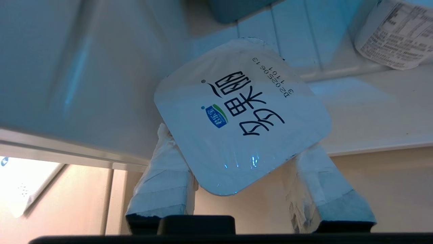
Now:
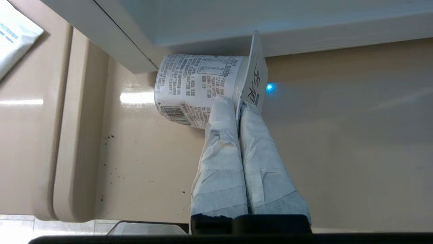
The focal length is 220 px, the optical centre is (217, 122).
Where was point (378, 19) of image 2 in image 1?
[378, 146]
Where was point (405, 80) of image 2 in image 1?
[417, 183]
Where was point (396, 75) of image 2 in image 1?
[407, 177]
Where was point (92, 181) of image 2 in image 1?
out of view
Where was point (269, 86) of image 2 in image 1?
hidden
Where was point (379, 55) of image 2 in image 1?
[388, 157]
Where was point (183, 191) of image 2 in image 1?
out of view
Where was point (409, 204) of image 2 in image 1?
out of view
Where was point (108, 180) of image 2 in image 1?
out of view
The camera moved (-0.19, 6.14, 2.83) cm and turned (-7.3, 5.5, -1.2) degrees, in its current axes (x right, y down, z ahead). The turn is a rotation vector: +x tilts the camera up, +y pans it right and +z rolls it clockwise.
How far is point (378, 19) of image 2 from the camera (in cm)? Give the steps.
Match in image 1: (378, 146)
Lens distortion: small
Without the rotation = (378, 146) rotated by (7.3, -5.5, 1.2) degrees = (347, 120)
Parallax in y = 120 − 19 = 101 px
Pixels from centre = 120 − 122 = -2 px
Depth = (focal length × move down − pixels from centre × move ahead) ÷ parallax = (220 × 6.14 − (-2) × 2.83) ÷ 101 = (1350.8 − (-5.66)) ÷ 101 = 1356.46 ÷ 101 = 13.4 cm
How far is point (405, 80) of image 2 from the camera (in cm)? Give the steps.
Match in image 1: (417, 183)
Lens distortion: small
Without the rotation = (417, 183) rotated by (7.3, -5.5, 1.2) degrees = (376, 154)
Parallax in y = 154 − 80 = 74 px
Pixels from centre = 154 − 122 = 32 px
Depth = (focal length × move down − pixels from centre × move ahead) ÷ parallax = (220 × 6.14 − 32 × 2.83) ÷ 74 = (1350.8 − 90.56) ÷ 74 = 1260.24 ÷ 74 = 17.0 cm
